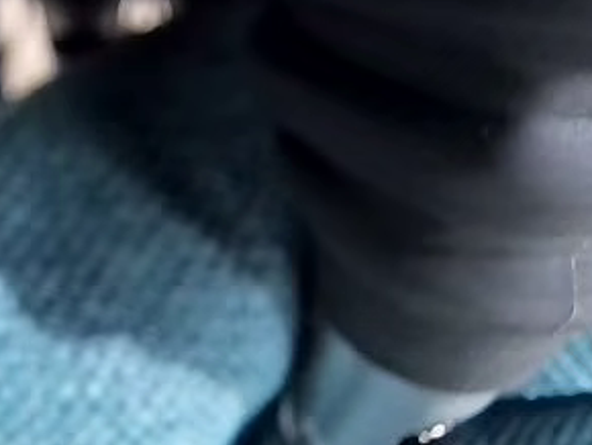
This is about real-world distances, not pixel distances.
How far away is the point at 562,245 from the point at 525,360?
1.1 cm

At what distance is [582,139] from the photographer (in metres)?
0.06

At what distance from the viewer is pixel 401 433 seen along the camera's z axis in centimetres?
7.8

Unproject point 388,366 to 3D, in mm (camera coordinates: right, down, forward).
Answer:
(9, 15, 67)

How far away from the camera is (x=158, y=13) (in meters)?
0.10

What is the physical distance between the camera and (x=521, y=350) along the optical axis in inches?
2.60

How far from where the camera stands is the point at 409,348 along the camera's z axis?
2.56 inches

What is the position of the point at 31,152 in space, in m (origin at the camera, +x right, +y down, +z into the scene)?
(-0.029, -0.008, 0.069)

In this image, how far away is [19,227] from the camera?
0.07 m

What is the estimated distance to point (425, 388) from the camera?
0.230 ft

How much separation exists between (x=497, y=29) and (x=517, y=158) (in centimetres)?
1.1

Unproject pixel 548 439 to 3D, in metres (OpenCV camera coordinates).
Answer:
(0.030, 0.027, 0.083)

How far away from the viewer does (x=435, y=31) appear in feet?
0.20

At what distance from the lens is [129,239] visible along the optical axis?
6.9cm
